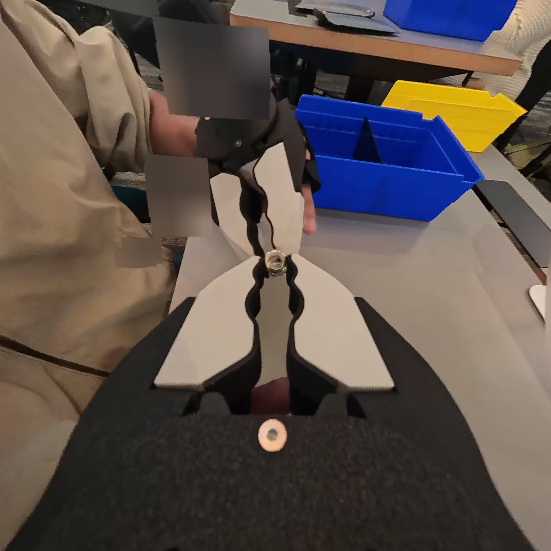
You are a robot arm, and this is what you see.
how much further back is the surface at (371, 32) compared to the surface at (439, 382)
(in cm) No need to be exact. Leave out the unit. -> 52
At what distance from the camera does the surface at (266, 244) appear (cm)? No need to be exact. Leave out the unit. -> 35
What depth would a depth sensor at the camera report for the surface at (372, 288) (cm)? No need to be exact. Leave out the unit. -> 34
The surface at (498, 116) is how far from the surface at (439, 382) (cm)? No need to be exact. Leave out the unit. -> 77
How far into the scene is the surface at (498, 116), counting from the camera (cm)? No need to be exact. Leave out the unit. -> 53
